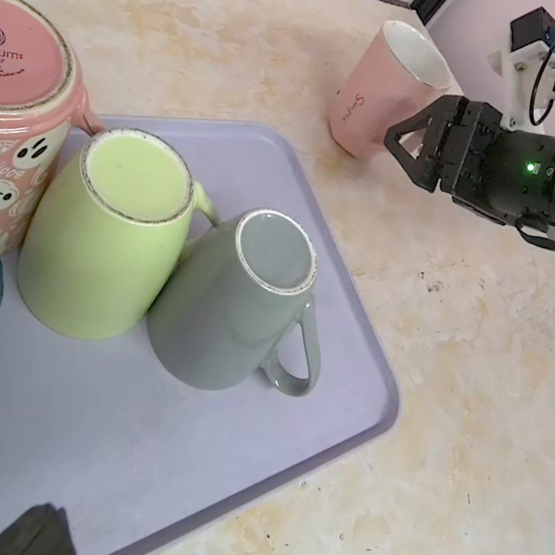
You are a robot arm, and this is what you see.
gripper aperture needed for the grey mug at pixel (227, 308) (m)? 0.097 metres
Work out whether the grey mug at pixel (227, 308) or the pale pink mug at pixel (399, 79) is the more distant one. the pale pink mug
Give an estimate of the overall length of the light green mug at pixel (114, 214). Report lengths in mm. 118 millimetres
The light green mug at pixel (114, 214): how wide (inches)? 2.9 inches
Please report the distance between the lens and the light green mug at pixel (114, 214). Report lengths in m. 0.255 metres
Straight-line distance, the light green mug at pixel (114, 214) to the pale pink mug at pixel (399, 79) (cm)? 30.9 centimetres
